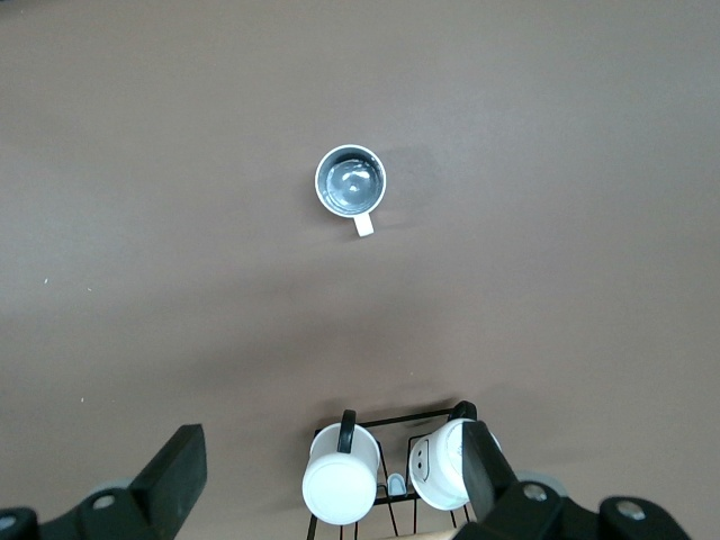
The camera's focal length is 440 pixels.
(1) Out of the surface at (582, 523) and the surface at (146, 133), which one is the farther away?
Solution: surface at (146, 133)
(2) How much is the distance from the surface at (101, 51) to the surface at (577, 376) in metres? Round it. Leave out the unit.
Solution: 0.80
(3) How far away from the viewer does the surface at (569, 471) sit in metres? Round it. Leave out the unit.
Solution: 0.65
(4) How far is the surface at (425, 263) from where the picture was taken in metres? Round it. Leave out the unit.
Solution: 0.61
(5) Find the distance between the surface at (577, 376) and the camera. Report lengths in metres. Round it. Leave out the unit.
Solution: 0.63
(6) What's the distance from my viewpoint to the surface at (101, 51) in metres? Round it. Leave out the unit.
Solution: 0.57
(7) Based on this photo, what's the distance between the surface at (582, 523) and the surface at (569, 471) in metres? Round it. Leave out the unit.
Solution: 0.66
